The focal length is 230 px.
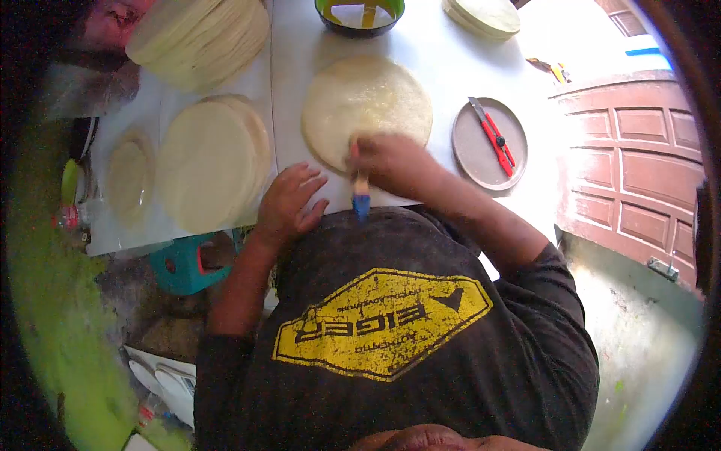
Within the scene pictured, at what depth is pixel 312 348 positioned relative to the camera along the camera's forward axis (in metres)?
0.199

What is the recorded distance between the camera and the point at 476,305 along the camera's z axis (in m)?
0.213

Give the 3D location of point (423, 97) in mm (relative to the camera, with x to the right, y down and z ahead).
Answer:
(114, -256, 354)

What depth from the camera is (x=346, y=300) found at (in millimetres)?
248

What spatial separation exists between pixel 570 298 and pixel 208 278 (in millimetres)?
551

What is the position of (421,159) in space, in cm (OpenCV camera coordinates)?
(8.0, -10.4, 28.5)

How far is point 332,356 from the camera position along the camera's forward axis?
194 millimetres

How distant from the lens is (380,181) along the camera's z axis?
30.6 centimetres

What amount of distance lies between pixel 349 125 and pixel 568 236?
1.670 m

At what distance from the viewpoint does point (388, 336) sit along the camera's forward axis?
21.5 centimetres

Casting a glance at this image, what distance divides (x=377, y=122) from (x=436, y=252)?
0.242m

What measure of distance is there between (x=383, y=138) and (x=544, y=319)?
303 millimetres

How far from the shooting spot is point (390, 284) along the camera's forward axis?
0.253 meters

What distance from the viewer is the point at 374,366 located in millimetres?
190

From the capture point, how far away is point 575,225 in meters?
0.916

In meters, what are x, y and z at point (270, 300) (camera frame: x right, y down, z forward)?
(-0.134, 0.094, 0.317)
